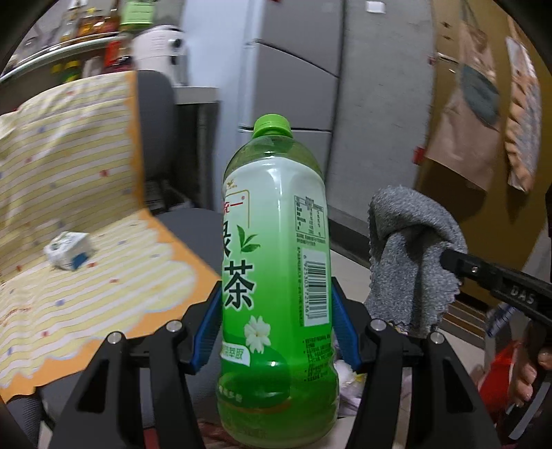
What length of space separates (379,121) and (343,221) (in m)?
0.563

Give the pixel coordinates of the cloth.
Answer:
(411, 249)

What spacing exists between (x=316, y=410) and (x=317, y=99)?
87.9cm

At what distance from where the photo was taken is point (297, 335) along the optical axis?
0.081 m

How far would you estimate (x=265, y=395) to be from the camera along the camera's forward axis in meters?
0.067

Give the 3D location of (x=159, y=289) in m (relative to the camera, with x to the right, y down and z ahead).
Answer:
(-0.148, 0.072, 0.236)

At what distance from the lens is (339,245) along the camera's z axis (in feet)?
3.834

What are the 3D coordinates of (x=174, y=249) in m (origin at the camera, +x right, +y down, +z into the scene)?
(-0.160, 0.026, 0.310)

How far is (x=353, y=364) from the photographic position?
0.064 meters

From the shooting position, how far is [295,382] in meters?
0.071

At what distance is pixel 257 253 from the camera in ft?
0.304

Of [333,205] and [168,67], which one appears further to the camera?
[333,205]

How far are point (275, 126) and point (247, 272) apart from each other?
0.107 m

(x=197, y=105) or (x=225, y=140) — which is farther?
(x=225, y=140)

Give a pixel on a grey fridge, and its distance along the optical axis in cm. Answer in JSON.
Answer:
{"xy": [297, 69], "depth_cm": 54.4}

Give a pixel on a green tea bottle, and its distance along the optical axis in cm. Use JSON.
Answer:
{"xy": [276, 259], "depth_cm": 9.1}

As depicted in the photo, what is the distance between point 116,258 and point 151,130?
0.279 m

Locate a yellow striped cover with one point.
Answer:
(69, 173)

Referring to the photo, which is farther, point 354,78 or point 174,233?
point 354,78

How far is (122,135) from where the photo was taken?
1.048ft

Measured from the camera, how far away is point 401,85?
63.8cm
